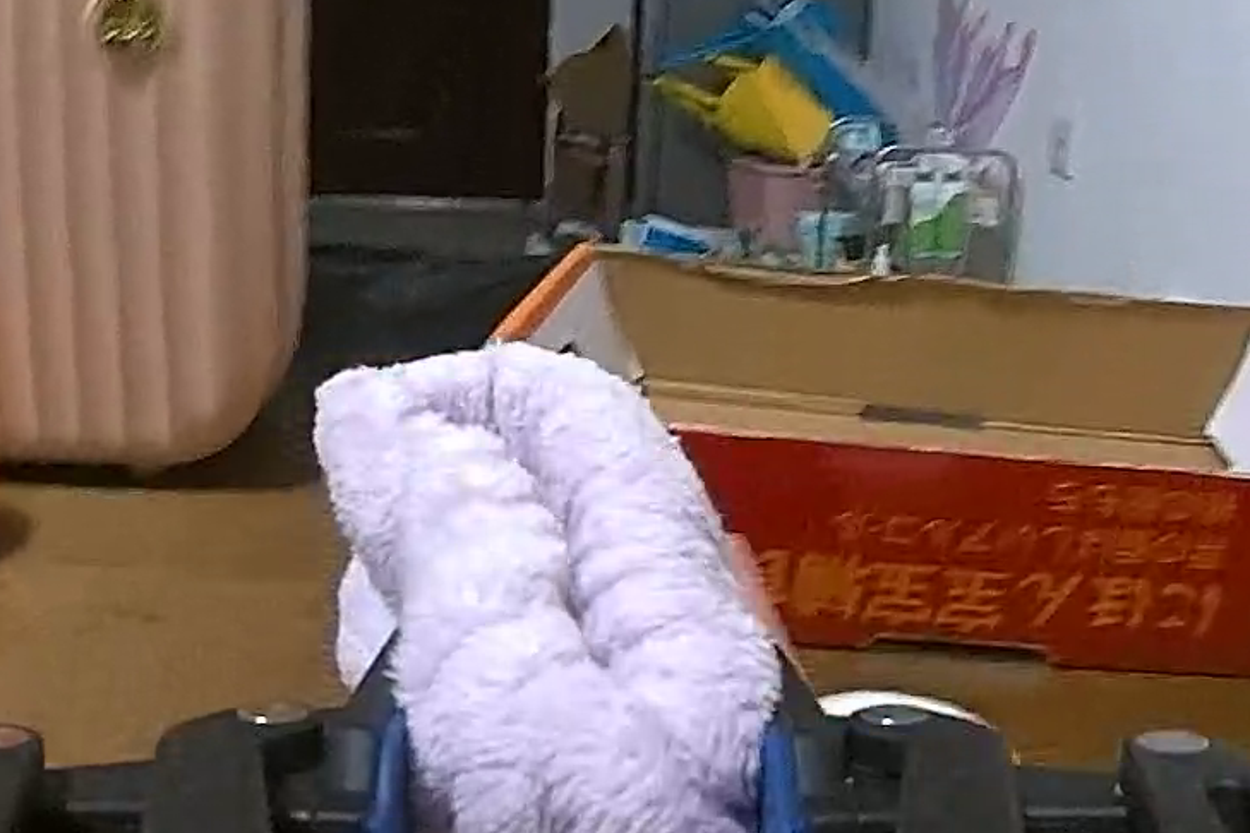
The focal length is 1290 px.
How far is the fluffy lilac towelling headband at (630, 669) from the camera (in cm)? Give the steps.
Real size ≈ 3.8 cm
Endpoints: (396, 694), (777, 655)
Size in pixels = sqrt((777 - 396)^2 + (694 - 655)^2) = 383 px
Depth = focal length * real size / size in pixels = 1290 * 3.8 / 383 = 12.8 cm
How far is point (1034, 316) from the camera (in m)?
0.566
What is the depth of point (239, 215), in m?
0.460
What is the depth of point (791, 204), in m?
2.615
